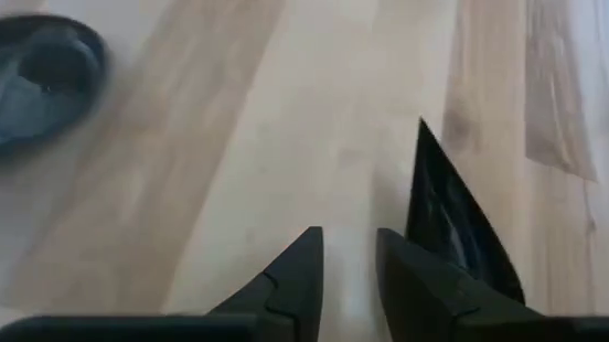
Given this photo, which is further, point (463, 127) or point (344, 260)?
point (463, 127)

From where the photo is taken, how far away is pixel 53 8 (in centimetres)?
15.8

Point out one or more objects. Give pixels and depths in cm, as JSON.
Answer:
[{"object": "glossy black teardrop plate", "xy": [453, 228], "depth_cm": 12.4}]

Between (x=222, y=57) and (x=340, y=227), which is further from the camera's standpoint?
(x=222, y=57)

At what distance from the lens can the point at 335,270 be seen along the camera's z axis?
13.0 cm

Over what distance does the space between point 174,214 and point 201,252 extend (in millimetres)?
17

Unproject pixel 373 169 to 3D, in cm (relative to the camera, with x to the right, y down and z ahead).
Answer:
(2.9, -0.1, 15.0)

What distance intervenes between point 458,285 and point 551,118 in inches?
6.03

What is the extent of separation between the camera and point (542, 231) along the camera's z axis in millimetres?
150

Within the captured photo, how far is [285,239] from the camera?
13.2cm

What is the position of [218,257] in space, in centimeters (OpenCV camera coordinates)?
(-3.0, 3.1, 12.6)

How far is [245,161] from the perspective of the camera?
0.467 ft

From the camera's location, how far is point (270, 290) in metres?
0.066

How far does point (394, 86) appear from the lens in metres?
0.169

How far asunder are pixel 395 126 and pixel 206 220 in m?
0.090

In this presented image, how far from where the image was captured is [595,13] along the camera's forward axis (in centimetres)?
21.7

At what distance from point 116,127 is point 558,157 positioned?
19.8 centimetres
